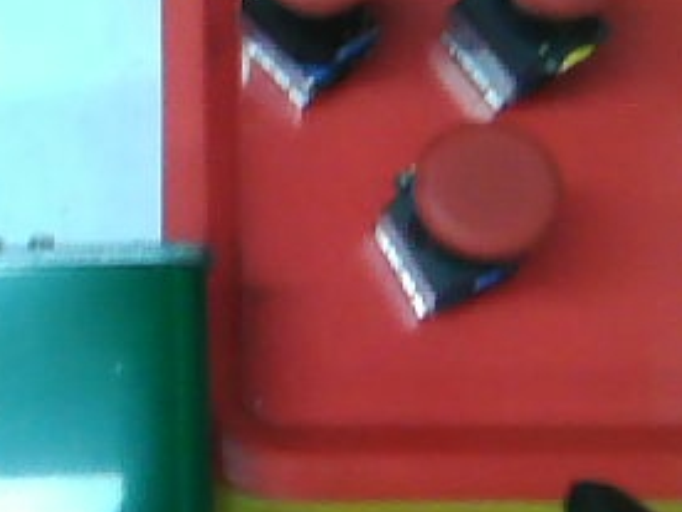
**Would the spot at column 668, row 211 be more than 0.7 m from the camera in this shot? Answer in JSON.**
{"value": false}

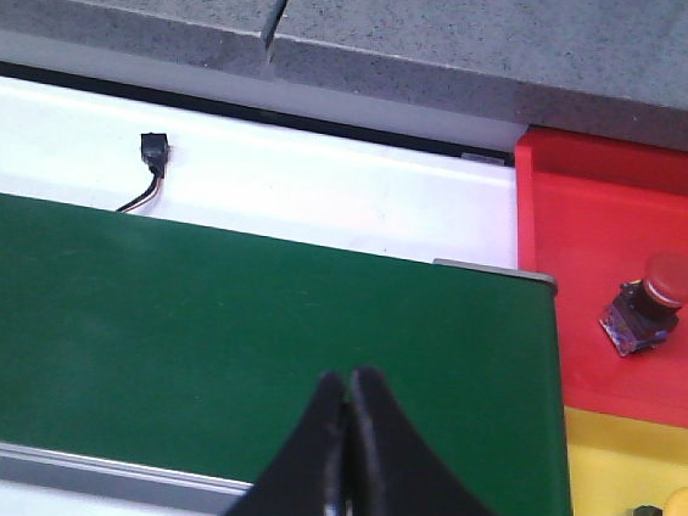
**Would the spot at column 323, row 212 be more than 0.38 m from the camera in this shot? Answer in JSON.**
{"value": true}

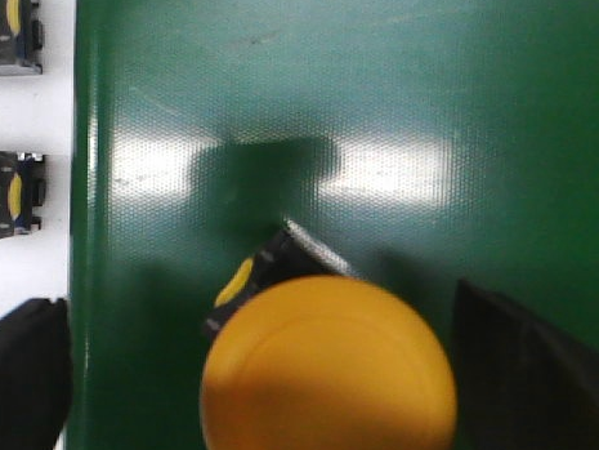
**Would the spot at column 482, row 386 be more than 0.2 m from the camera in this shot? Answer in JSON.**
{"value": false}

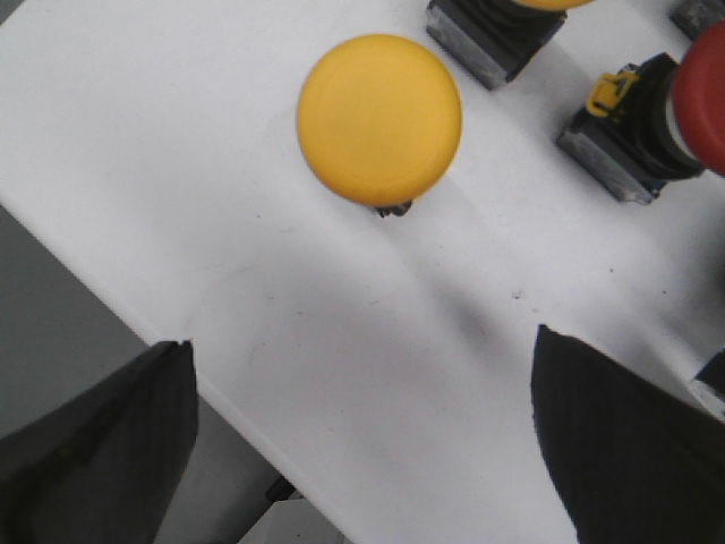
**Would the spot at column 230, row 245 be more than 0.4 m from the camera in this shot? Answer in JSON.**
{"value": false}

